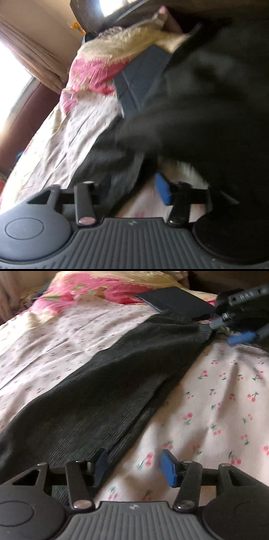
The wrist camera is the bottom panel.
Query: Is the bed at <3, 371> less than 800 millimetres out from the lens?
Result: yes
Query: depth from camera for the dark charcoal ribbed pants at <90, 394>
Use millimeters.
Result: 222 millimetres
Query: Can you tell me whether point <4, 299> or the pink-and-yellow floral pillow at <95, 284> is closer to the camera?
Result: the pink-and-yellow floral pillow at <95, 284>
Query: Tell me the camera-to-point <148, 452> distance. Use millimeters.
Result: 170 millimetres
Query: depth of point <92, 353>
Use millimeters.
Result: 332 millimetres
